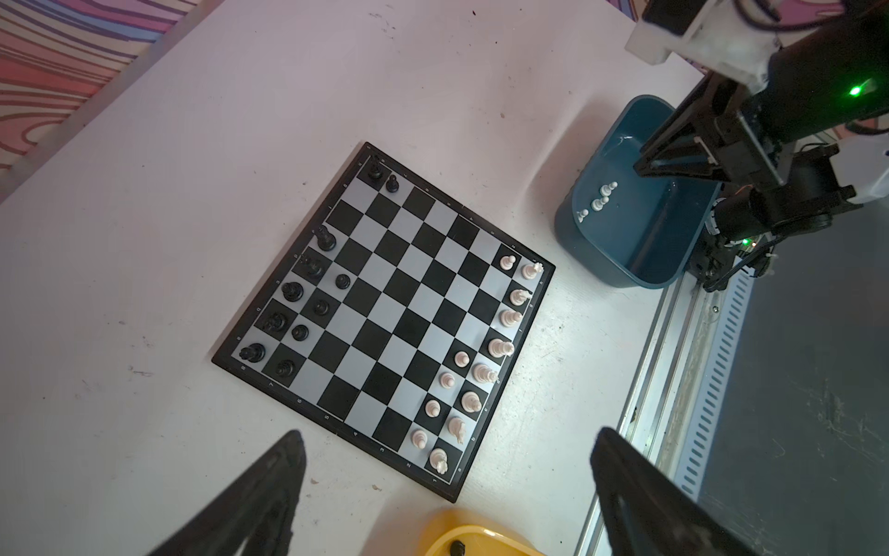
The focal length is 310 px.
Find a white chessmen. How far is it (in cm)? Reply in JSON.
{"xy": [436, 456], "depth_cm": 32.4}
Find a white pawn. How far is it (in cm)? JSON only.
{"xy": [510, 317], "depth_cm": 36.3}
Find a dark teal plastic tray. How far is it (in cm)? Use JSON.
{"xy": [631, 242], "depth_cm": 45.0}
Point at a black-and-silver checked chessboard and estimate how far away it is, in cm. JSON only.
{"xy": [418, 251], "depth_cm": 37.1}
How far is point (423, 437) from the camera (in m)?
0.322
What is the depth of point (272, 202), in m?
0.365
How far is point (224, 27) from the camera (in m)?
0.397
